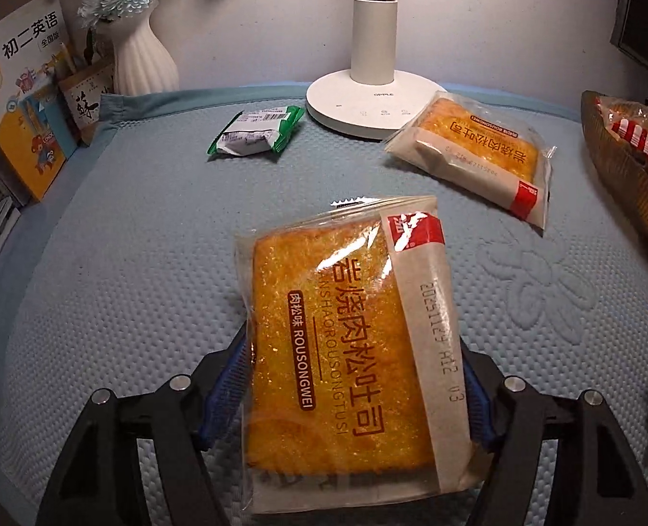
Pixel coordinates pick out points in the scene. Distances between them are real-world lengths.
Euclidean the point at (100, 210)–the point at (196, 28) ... 271mm
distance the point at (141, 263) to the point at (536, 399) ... 220mm
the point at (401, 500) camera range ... 71mm
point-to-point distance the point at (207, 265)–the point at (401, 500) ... 158mm
